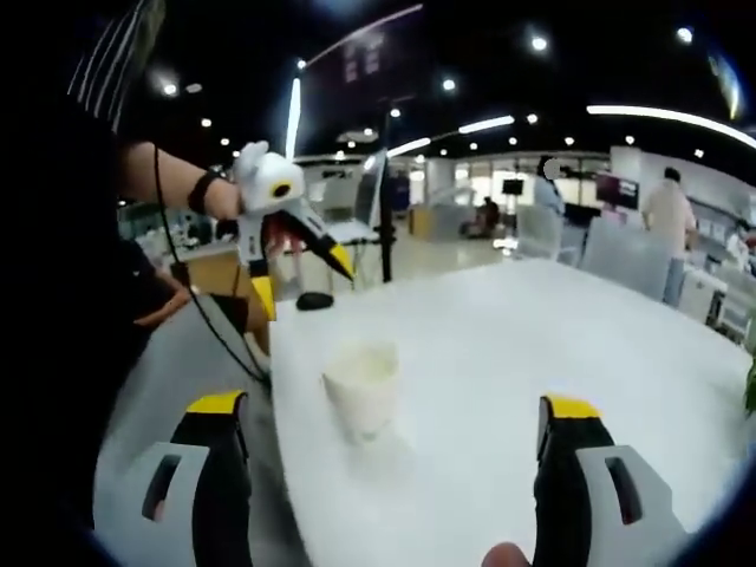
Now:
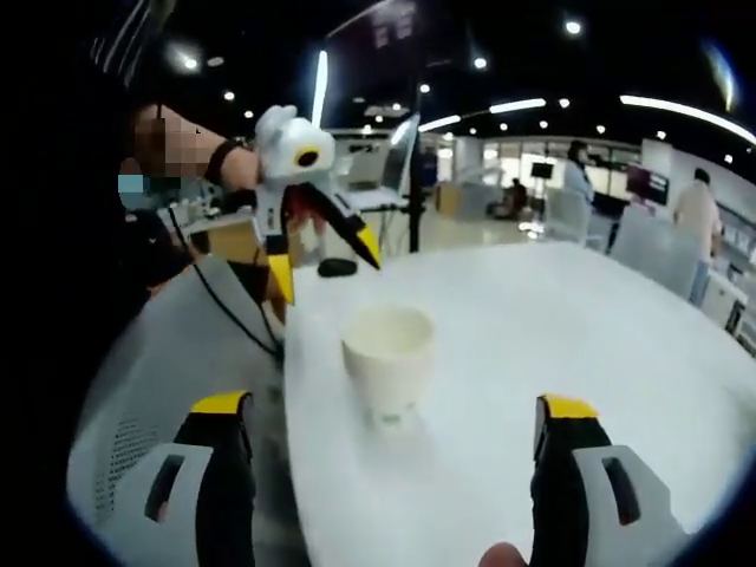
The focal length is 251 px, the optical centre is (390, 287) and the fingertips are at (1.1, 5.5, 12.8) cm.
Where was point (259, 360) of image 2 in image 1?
[249, 386]
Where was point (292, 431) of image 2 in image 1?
[284, 450]
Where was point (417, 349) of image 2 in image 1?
[385, 375]
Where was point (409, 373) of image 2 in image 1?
[384, 395]
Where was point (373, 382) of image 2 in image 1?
[352, 406]
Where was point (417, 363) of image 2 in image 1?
[386, 387]
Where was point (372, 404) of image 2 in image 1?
[352, 425]
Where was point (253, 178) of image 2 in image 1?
[234, 210]
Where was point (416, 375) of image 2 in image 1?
[390, 396]
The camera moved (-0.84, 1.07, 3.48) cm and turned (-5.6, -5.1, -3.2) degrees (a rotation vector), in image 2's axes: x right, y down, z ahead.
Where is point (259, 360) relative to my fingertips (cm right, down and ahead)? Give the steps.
In image 1: (249, 386)
Lens distortion: too large to triangulate
Estimated depth ≈ 27.8 cm
Right of the camera ≈ -16.7 cm
Down from the camera ≈ 9.3 cm
From the fingertips = (right, down, depth) − fingertips = (-16.7, 9.3, 27.8) − (1.1, 5.5, 12.8) = (-17.8, 3.8, 15.0) cm
Between the fingers? no
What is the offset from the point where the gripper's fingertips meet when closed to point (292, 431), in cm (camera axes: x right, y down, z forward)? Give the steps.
In image 1: (284, 450)
Lens distortion: too large to triangulate
Estimated depth ≈ 21.3 cm
Right of the camera ≈ -10.1 cm
Down from the camera ≈ 14.9 cm
From the fingertips = (right, down, depth) − fingertips = (-10.1, 14.9, 21.3) − (1.1, 5.5, 12.8) = (-11.2, 9.4, 8.5) cm
Between the fingers? no
